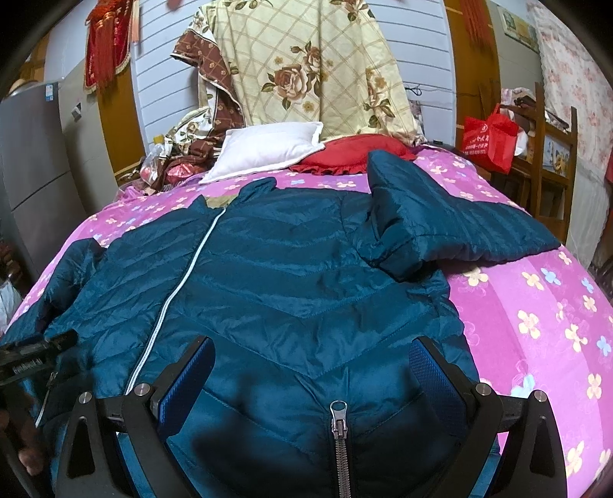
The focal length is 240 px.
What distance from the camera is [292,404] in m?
0.136

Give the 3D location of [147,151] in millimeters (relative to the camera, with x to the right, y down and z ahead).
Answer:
(-951, -706, 1019)

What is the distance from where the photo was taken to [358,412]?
0.128m

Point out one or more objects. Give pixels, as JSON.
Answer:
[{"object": "bed", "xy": [544, 307]}]

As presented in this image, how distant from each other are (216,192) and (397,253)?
54.3 centimetres

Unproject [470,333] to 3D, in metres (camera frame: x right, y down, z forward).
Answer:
(0.153, 0.059, 0.180)

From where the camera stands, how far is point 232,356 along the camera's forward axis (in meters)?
0.167

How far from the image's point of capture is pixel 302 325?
0.188 meters

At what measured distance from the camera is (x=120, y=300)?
0.782ft

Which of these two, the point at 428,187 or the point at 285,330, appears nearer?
the point at 285,330

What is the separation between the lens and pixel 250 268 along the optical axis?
264 mm

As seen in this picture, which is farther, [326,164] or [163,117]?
[163,117]

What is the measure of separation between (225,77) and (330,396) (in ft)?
3.715

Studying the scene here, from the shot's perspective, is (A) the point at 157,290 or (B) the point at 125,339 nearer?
(B) the point at 125,339

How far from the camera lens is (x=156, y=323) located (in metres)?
0.204

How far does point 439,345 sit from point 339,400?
0.273ft

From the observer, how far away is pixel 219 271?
0.873 ft

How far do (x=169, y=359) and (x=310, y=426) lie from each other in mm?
128
